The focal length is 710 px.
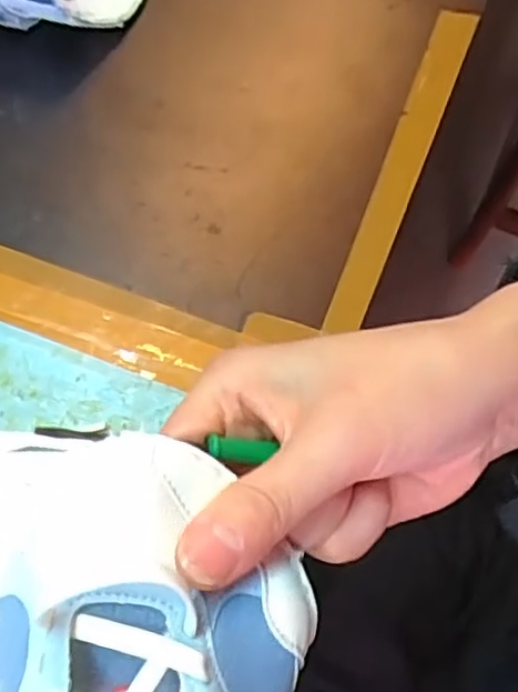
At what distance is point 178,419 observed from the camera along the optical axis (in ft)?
0.68

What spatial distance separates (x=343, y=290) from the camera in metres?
0.44

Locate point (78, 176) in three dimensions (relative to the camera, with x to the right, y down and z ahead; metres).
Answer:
(-0.105, -0.094, 0.418)

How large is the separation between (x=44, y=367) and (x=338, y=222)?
0.610 feet

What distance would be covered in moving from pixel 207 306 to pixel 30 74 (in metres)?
0.18

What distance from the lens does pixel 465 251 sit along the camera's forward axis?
1.32 metres

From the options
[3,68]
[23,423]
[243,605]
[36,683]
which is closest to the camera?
[36,683]

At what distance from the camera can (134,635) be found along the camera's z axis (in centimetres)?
16.4

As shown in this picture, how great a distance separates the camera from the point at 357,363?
0.21 meters

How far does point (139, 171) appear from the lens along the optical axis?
1.381 feet

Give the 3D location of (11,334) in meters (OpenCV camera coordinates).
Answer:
(-0.131, -0.005, 0.368)

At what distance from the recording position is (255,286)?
0.39m

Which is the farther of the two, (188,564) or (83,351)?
(83,351)

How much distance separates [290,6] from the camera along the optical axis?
18.92 inches

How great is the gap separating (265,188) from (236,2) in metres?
0.13

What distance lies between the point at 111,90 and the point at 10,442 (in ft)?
0.73

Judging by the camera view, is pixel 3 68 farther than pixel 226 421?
Yes

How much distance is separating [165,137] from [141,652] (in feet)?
1.09

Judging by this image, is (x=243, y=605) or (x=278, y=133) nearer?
(x=243, y=605)

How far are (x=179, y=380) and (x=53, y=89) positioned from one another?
7.99 inches

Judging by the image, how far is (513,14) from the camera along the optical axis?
1485 mm

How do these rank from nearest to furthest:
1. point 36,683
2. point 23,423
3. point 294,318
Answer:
point 36,683, point 23,423, point 294,318

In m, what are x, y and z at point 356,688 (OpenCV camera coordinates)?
(0.065, 0.227, 0.452)
